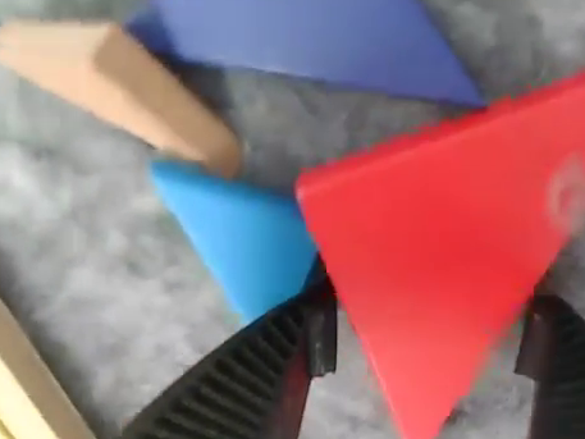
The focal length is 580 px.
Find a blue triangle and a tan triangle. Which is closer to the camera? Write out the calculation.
Blue triangle: at (246, 231), depth ≈ 10.4 cm
Tan triangle: at (90, 63), depth ≈ 8.3 cm
Comparison: 8.3 < 10.4
Answer: tan triangle
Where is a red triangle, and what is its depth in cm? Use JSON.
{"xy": [439, 224], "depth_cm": 10.1}
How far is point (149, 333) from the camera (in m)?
0.128
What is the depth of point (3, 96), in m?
0.112
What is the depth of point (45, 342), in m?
0.132
